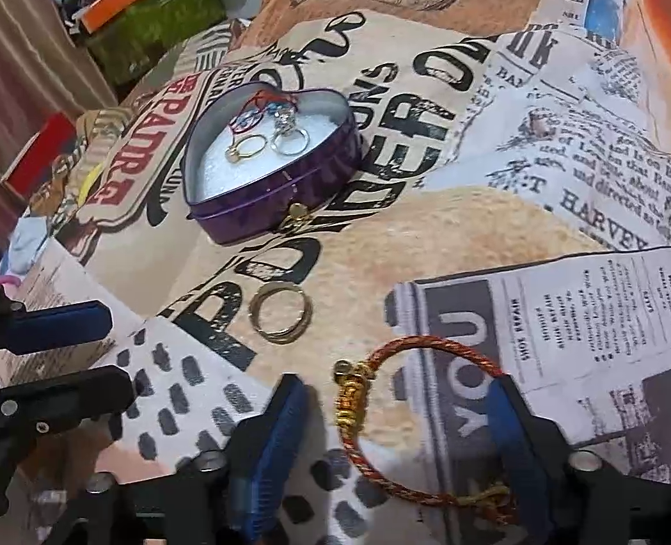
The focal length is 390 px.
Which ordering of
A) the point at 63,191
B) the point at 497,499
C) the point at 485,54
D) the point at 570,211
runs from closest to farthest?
the point at 497,499, the point at 570,211, the point at 485,54, the point at 63,191

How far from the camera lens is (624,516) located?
1.83 inches

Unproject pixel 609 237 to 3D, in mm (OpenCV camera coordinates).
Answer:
(115, -16, 138)

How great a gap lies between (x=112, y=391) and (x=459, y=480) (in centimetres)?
12.2

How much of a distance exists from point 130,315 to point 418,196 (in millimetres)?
160

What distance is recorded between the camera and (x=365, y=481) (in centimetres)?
10.1

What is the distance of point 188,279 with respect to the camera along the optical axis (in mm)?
203

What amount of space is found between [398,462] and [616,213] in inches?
5.52

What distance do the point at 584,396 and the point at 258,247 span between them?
158mm

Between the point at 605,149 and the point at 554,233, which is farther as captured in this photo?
the point at 605,149

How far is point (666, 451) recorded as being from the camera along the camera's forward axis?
94mm

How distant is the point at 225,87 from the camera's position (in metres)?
0.281

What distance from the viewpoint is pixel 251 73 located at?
27.6 centimetres

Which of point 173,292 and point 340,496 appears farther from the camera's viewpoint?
point 173,292

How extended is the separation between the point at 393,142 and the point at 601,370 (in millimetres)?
165

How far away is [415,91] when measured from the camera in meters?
0.220

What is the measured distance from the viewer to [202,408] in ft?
0.415

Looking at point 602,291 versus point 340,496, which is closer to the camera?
point 340,496

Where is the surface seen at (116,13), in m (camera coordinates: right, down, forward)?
(-0.845, -0.943, 1.056)

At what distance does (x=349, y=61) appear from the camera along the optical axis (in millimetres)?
277

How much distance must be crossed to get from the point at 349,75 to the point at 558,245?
6.95 inches

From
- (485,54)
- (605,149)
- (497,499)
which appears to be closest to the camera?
(497,499)

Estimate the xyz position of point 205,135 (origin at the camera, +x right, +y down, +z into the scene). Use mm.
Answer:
(-84, -85, 230)
